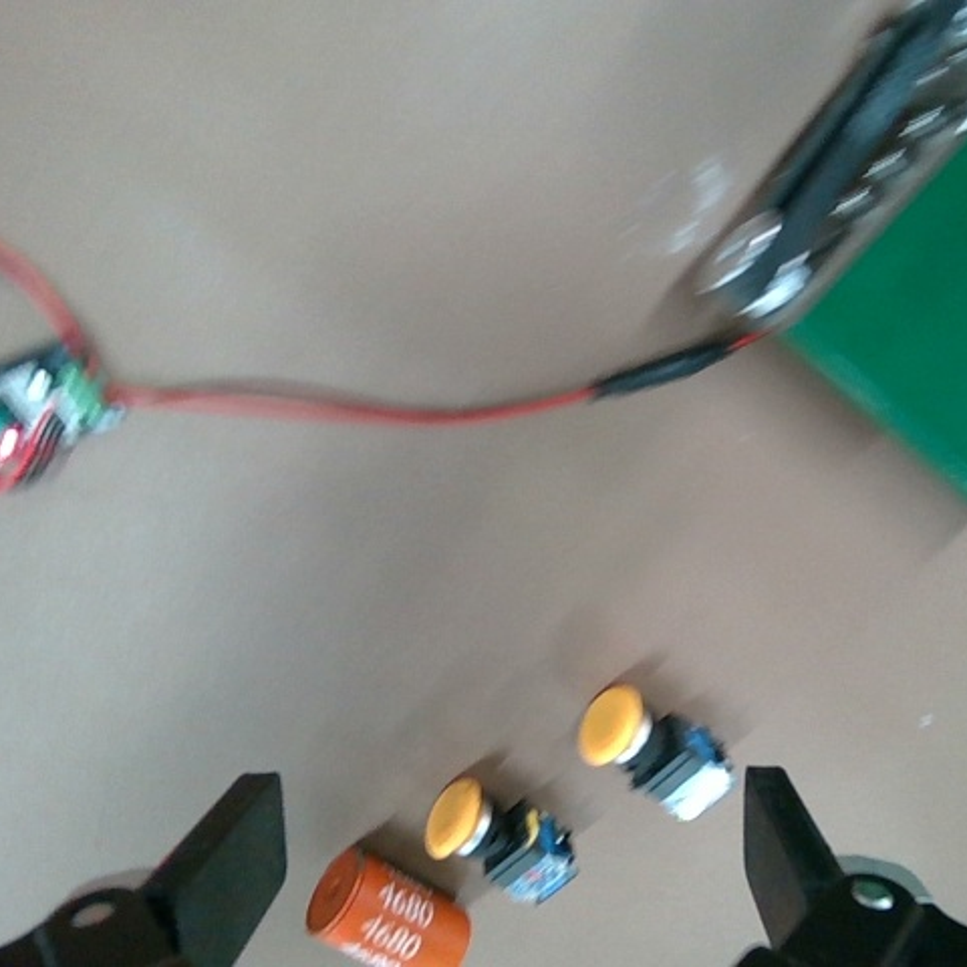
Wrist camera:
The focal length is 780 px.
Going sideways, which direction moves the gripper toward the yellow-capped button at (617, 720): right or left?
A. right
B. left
A.
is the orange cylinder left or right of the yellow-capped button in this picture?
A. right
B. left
B.
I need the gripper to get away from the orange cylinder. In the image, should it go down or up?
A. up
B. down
A.
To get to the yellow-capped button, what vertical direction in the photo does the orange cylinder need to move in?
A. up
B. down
A.
